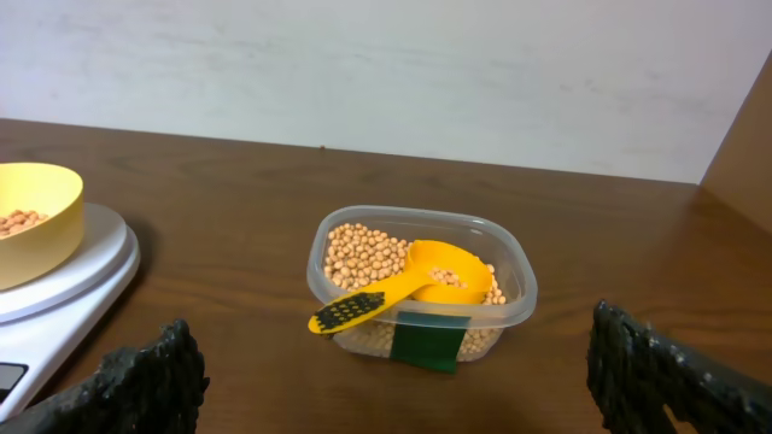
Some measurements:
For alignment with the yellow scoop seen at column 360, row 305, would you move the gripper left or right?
Left.

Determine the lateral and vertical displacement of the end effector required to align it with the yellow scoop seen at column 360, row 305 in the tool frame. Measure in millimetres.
Left: 13 mm / down: 69 mm.

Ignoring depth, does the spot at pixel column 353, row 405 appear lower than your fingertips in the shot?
Yes.

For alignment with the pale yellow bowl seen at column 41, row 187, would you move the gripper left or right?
Left.

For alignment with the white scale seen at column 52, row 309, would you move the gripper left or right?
Left.

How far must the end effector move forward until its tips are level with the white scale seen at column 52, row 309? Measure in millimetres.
Approximately 142 mm.

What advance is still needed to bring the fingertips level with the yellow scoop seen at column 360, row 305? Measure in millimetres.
Approximately 110 mm.

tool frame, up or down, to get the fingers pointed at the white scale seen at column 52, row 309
Down.

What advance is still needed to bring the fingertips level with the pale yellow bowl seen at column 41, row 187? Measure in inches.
Approximately 8.6 in.

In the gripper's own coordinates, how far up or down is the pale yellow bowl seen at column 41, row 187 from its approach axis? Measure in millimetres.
Down: 38 mm.

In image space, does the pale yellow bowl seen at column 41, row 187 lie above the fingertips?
Yes.

